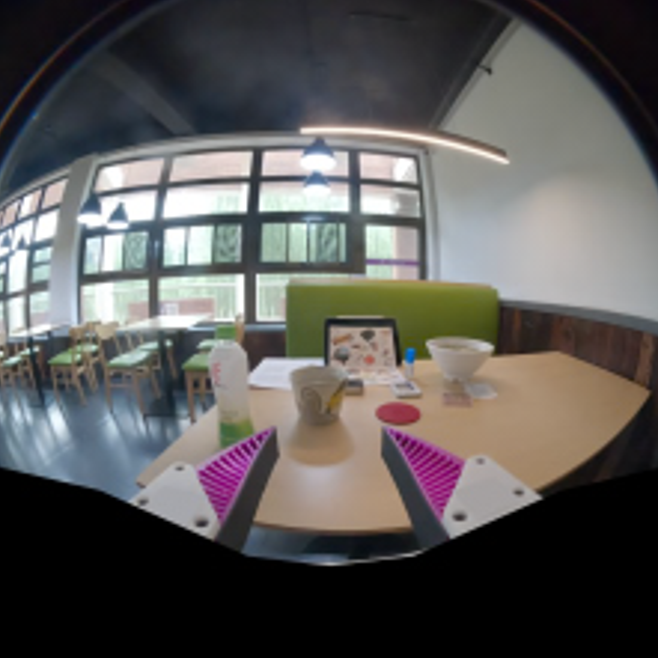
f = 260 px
<question>Give a pixel on an upright bottle, and its distance along the optical axis in cm.</question>
<answer>(230, 394), 34.5 cm</answer>
<question>Find the depth of the surface at (424, 183).</question>
<answer>305.1 cm</answer>
<question>camera to the small red round coaster distance pls</question>
<answer>49.1 cm</answer>
